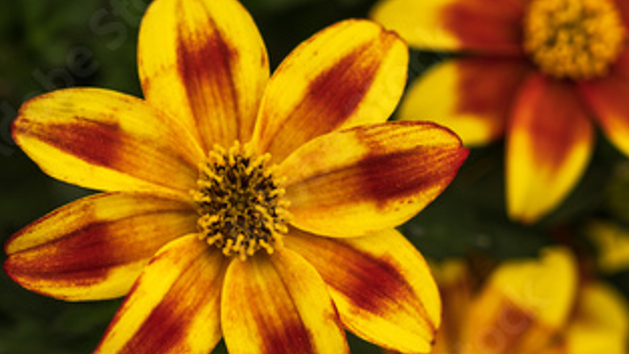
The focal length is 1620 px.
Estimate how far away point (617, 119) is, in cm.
17.4
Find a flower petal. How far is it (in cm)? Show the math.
Location: (95, 244)
Opposite edges: (7, 272), (195, 214)
Span in the image = sqrt((195 - 7)**2 + (272 - 214)**2) = 197 px
Real span ~ 1.8 cm
Depth = focal length * real span / span in the image = 1620 * 1.8 / 197 = 14.8 cm
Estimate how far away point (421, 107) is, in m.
0.172
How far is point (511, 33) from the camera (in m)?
0.178
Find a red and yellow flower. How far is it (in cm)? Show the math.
Location: (240, 206)
Opposite edges: (15, 137), (425, 262)
Span in the image = sqrt((425 - 15)**2 + (262 - 137)**2) = 429 px
Real span ~ 3.9 cm
Depth = focal length * real span / span in the image = 1620 * 3.9 / 429 = 14.7 cm
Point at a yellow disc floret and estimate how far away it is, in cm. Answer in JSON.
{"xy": [240, 202], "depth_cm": 14.7}
